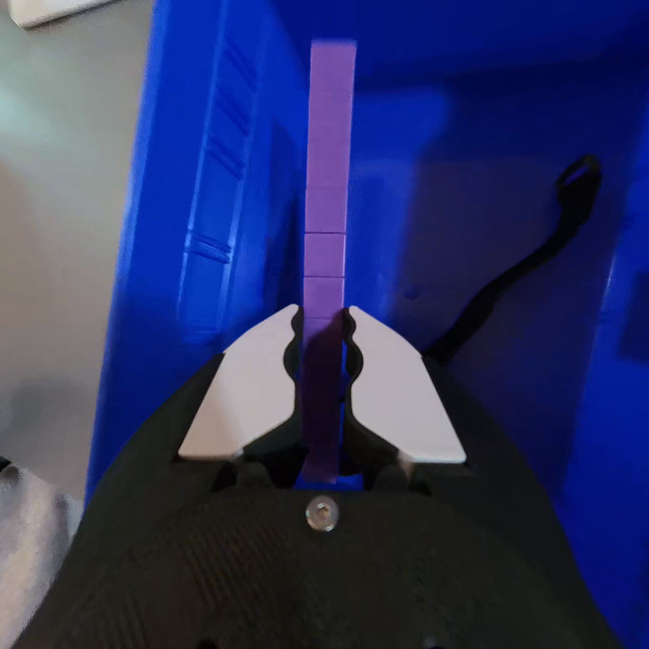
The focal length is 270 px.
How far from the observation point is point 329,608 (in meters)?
0.040

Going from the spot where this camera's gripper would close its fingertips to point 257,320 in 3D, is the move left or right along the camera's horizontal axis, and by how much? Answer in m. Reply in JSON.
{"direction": "left", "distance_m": 0.044}

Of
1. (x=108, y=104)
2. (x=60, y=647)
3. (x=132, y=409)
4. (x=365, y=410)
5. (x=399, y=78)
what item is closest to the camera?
(x=60, y=647)

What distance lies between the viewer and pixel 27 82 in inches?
11.86

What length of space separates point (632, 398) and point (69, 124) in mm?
481

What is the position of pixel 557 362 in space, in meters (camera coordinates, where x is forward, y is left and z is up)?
(0.144, -0.123, -0.020)

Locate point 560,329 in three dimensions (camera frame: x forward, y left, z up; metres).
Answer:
(0.143, -0.124, -0.002)

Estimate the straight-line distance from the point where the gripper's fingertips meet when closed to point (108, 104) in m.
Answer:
0.310

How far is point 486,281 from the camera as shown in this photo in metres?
0.155

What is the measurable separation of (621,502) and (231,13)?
27.0cm

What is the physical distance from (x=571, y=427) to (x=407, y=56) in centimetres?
22.3

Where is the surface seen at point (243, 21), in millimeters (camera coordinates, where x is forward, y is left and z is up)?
(133, 39, 148)

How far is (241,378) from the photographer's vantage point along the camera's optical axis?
85 millimetres

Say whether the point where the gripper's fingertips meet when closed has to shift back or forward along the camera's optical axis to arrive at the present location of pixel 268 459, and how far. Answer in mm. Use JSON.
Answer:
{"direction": "back", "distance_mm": 76}

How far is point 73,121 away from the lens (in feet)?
0.903

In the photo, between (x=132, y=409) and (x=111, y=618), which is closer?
(x=111, y=618)

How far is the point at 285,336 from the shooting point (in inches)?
4.12

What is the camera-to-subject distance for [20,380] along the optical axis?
0.984 ft

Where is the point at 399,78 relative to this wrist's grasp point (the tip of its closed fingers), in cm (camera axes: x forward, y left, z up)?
(2.5, -4.7, 14.7)

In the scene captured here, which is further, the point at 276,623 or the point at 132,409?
the point at 132,409

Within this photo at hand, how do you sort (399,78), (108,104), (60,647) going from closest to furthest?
(60,647) < (399,78) < (108,104)

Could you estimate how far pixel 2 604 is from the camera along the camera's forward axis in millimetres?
245

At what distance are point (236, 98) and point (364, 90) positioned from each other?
0.298ft

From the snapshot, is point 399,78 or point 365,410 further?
point 399,78

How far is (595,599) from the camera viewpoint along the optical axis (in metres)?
0.113

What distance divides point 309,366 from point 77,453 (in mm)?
290
